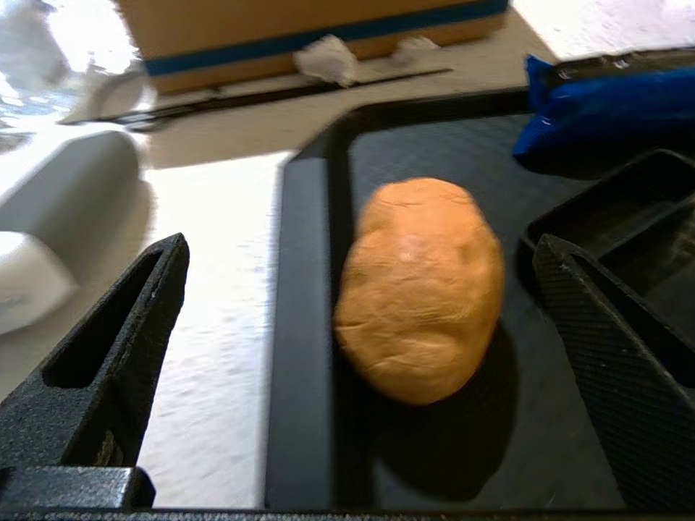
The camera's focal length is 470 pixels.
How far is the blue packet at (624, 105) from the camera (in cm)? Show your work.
Actual size ~ 4.5 cm
Edges: (620, 55), (628, 140)
Size in pixels = sqrt((628 - 620)**2 + (140 - 55)**2) = 85 px
Distance from the camera = focal length * actual size / size in pixels = 470 * 4.5 / 85 = 24.9 cm
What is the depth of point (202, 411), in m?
0.209
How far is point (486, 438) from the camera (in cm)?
17.8
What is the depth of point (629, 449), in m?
0.084
